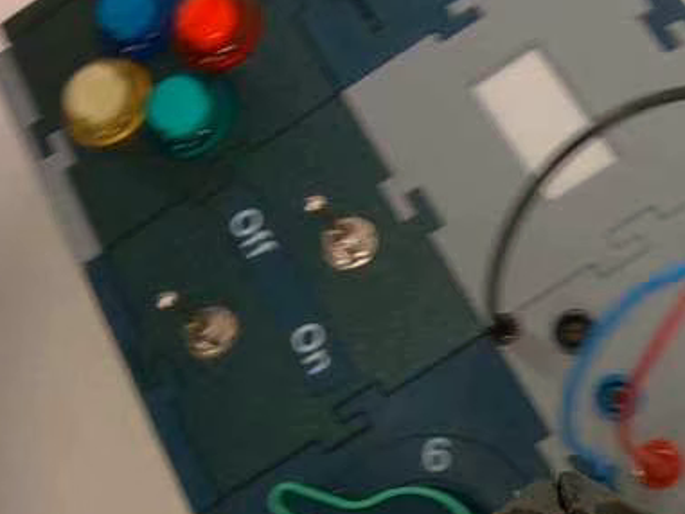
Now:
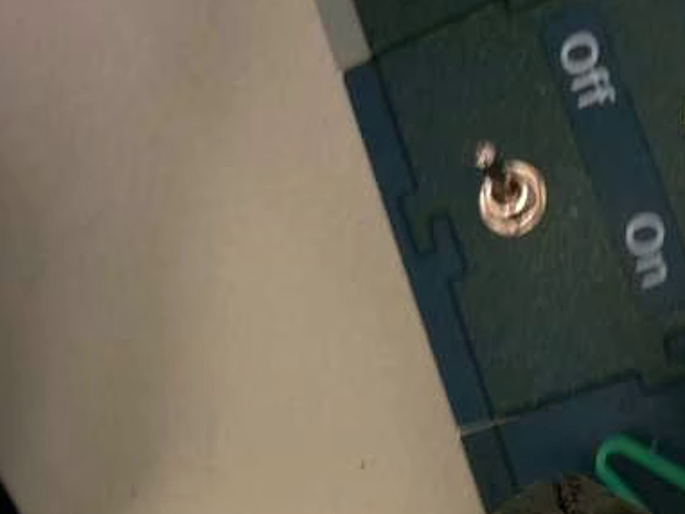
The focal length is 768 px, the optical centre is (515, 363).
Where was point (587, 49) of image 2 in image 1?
[252, 218]
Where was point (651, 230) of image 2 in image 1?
[312, 333]
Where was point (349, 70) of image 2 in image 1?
[89, 262]
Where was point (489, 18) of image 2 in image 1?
[182, 210]
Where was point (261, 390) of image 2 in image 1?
out of view
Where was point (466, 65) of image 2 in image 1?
[169, 245]
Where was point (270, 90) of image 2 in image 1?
[69, 303]
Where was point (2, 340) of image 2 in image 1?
out of view
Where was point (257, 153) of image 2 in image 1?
[62, 354]
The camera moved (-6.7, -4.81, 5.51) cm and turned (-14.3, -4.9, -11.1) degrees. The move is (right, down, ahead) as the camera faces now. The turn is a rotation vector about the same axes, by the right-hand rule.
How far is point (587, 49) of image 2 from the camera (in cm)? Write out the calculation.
Same point in image 1: (252, 218)
Lens distortion: small
Without the rotation = (252, 218) rotated by (14.3, 4.9, 11.1) degrees = (357, -34)
Disparity in x = 357 - 587 = -230 px
Pixels from centre = 357 - 515 = -158 px
Depth = (focal length * move right - pixels from centre * move ahead) / disparity = (768 * (-6.7) - (-158) * 5.51) / (-230) = (-5145.6 - (-870.58)) / (-230) = -4275.02 / (-230) = 18.6 cm
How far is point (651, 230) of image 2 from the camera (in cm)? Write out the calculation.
Same point in image 1: (312, 333)
Lens distortion: small
Without the rotation = (312, 333) rotated by (14.3, 4.9, 11.1) degrees = (402, 104)
Disparity in x = 402 - 651 = -249 px
Pixels from centre = 402 - 515 = -113 px
Depth = (focal length * move right - pixels from centre * move ahead) / disparity = (768 * (-6.7) - (-113) * 5.51) / (-249) = (-5145.6 - (-622.63)) / (-249) = -4522.97 / (-249) = 18.2 cm
